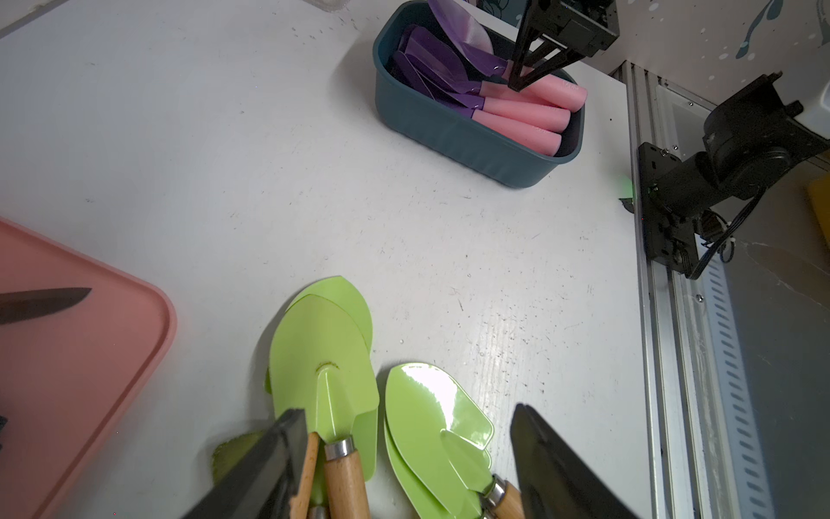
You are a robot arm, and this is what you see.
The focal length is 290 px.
Going 10 cm along the direction the fingers point: short of the blue box at x=472, y=139 still? Answer in JSON.
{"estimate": true}
Figure out whether the blue box at x=472, y=139 lies left or right of the hand. Answer in JSON.
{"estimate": "right"}
In camera terms, does the TCP go up or down to point at the blue box at x=472, y=139? Answer in JSON.
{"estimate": "up"}
